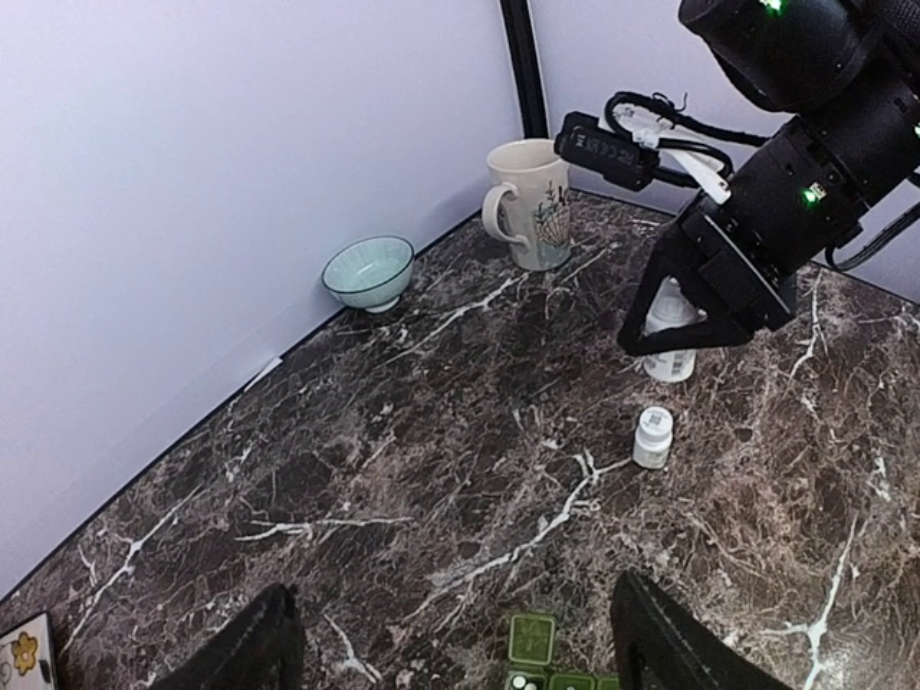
Could you work out the 3D offset from the gripper's fingertips to the marble? Three numbers please, in inches, along the camera axes: x forward, y right, z up.
=> (12.7, -0.7, -2.2)
How is the lid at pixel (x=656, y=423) positioned relative to the gripper's fingertips? Answer with x, y, z in inches, where the camera axes are x forward, y right, z up.
=> (9.7, 5.9, -0.1)
